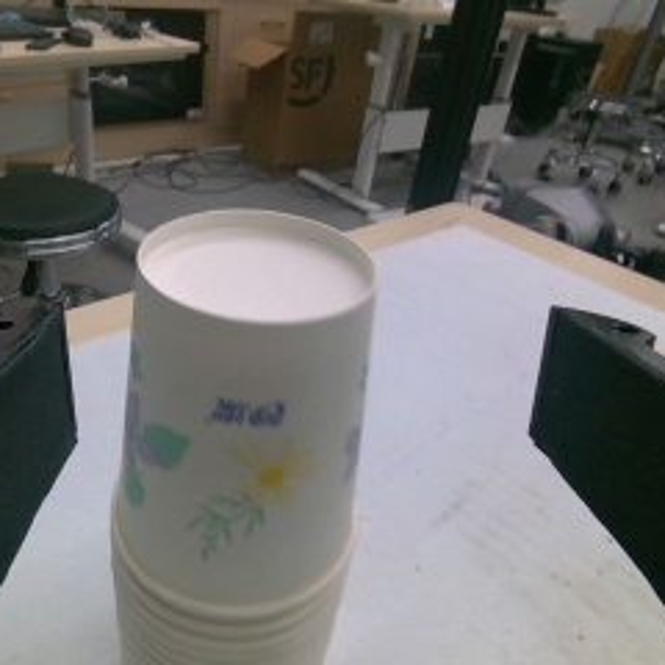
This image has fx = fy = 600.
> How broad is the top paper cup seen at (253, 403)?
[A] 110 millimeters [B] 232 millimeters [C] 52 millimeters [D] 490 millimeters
C
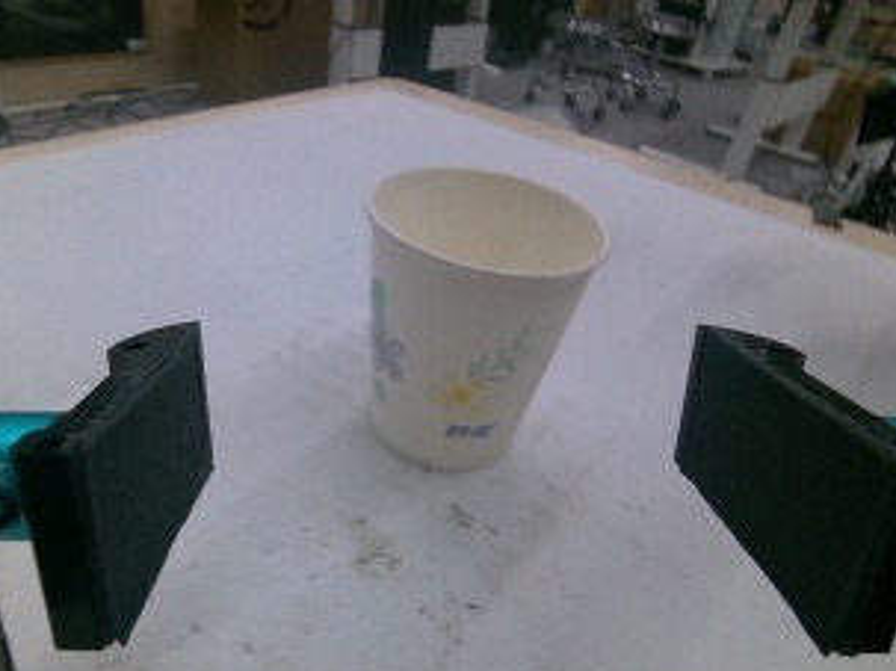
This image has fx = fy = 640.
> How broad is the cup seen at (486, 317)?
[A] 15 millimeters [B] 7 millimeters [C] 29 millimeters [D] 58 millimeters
D
